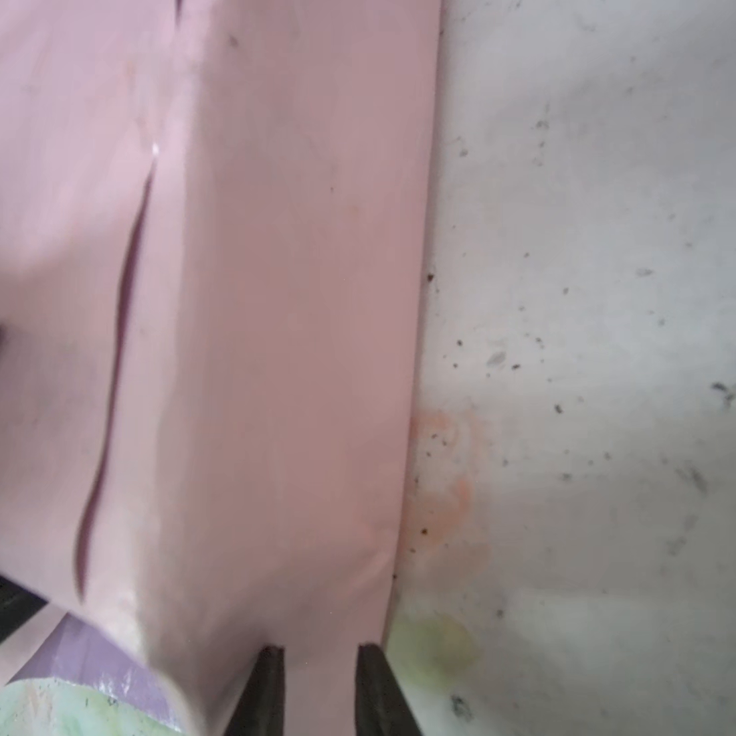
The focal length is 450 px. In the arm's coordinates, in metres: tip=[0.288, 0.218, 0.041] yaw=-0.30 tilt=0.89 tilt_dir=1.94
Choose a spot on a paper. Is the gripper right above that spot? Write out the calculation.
Paper: at (203, 137)
Where the gripper would land: (320, 668)
Gap right in the image ≈ 0.012 m (measured parallel to the ground, though from here the point appears left of the landing spot)
Gap up in the image ≈ 0.084 m
Image right, in the arm's axes = (cos(yaw), sin(yaw)) = (cos(-0.30), sin(-0.30)) = (0.955, -0.296)
Image up, in the arm's axes = (-sin(yaw), cos(yaw)) = (0.296, 0.955)
Move = gap right · image right + gap up · image up = 0.012 · (0.955, -0.296) + 0.084 · (0.296, 0.955) = (0.036, 0.077) m
Target = tip + move = (0.288, 0.218) + (0.036, 0.077) = (0.324, 0.295) m
Length of the move = √(0.036² + 0.077²) = 0.085 m
Lined up (within 0.02 m)? 0.085 ≥ 0.02, so no
